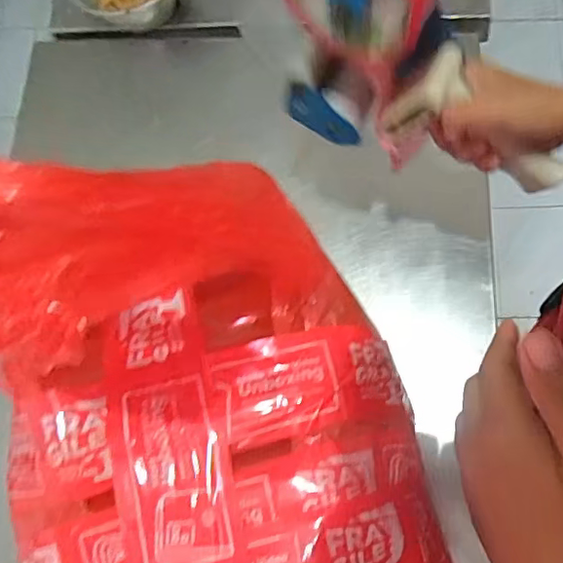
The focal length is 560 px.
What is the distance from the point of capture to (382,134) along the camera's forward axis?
426 millimetres

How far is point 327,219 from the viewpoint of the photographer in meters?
0.57

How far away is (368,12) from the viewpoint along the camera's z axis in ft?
1.14

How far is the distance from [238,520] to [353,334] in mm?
97

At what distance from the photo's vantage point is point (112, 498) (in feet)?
0.82

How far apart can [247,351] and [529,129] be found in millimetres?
256

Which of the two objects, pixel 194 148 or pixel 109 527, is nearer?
pixel 109 527

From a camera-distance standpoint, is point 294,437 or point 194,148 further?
point 194,148

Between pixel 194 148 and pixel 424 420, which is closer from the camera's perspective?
pixel 424 420

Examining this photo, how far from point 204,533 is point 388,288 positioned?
364mm

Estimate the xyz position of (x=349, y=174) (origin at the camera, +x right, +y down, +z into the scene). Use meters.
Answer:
(0.079, -0.110, 0.597)

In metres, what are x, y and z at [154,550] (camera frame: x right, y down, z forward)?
(-0.048, 0.111, 0.237)

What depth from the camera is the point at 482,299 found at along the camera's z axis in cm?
52.8

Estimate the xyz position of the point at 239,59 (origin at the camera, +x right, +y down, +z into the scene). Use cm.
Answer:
(-3.4, -24.0, 66.5)

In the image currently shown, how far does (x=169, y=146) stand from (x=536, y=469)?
536 mm

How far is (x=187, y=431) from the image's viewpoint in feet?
0.83

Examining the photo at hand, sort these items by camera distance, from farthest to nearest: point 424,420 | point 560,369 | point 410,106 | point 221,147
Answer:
point 221,147 > point 424,420 > point 410,106 > point 560,369

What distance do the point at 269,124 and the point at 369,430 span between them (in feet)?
1.50

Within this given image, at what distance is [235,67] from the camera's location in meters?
0.66

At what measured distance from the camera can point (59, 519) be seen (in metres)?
0.26

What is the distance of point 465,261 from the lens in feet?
1.74

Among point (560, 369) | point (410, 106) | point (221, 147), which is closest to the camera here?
point (560, 369)

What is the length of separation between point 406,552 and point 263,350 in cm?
11.3
